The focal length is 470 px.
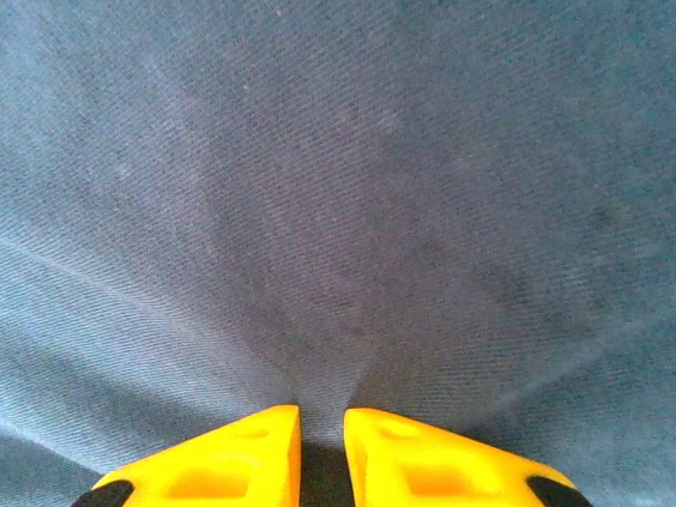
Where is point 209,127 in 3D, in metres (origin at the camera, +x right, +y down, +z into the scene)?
(-0.018, -0.017, 0.064)

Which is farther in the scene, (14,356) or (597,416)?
(14,356)

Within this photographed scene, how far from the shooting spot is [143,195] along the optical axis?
0.073m

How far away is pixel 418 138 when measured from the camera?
6.1 centimetres

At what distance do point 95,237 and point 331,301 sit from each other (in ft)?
0.141

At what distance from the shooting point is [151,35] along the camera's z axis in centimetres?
6.4

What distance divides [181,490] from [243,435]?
0.013m

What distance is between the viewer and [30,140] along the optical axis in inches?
2.91

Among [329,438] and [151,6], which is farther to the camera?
[329,438]

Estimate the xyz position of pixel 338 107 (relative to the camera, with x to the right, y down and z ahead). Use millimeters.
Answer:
(0, -19, 61)

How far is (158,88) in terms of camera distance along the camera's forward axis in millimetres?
65

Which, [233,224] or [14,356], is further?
[14,356]

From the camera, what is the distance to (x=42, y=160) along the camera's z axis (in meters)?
0.075

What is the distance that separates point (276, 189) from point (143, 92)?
23 millimetres

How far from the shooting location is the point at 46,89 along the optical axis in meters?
0.070

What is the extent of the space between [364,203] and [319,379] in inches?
1.35

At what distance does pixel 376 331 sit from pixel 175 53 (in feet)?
0.163

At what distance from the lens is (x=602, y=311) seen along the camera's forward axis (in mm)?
65

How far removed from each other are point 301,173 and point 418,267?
0.069ft

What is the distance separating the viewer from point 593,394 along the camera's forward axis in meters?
0.072

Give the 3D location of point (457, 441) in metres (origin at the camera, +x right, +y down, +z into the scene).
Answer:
(0.018, 0.029, 0.074)
